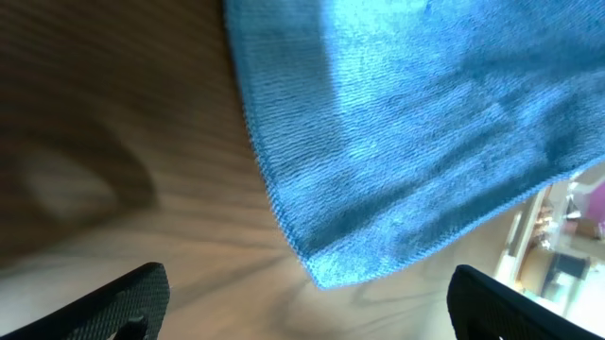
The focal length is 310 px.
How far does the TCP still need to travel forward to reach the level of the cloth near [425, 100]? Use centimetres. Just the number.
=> 12
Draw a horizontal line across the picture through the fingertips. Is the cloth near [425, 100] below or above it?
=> above
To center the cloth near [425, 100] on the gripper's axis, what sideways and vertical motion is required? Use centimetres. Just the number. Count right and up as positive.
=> [8, 3]
